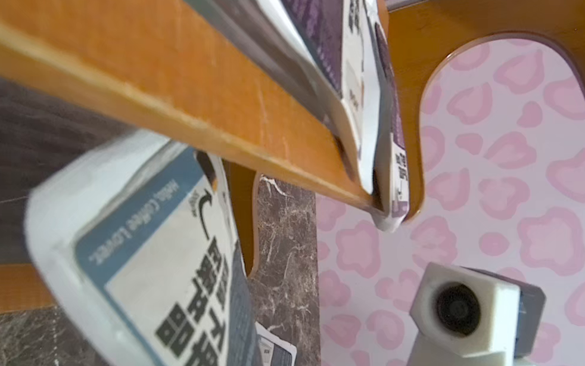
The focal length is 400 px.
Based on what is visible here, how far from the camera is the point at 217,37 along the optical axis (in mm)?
71

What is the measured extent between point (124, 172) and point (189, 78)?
2.4 cm

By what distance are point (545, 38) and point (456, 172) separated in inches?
16.06

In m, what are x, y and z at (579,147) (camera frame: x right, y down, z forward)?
(0.391, -0.044, 0.638)

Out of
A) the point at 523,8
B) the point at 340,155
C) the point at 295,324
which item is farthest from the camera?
the point at 295,324

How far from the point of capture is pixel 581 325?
611 millimetres

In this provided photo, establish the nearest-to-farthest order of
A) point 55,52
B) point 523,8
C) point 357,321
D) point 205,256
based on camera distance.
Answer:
point 55,52, point 205,256, point 523,8, point 357,321

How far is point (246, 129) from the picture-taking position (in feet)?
0.255

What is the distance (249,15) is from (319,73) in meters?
0.035

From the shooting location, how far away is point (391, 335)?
0.675m

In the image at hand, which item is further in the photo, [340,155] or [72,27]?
[340,155]

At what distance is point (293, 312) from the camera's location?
523mm

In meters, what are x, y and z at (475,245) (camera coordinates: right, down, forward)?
(0.270, 0.092, 0.660)

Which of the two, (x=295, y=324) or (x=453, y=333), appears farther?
(x=295, y=324)

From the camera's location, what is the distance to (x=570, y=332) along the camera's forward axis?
24.13 inches

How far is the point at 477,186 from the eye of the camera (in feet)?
2.201

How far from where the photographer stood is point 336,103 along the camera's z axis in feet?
0.407

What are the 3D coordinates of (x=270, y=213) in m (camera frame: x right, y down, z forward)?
(-0.030, 0.034, 0.473)

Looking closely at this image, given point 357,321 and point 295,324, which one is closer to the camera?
point 295,324

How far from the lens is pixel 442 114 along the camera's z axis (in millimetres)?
703

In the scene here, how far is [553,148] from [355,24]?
612 mm

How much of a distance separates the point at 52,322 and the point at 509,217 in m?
0.635

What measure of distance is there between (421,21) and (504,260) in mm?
454
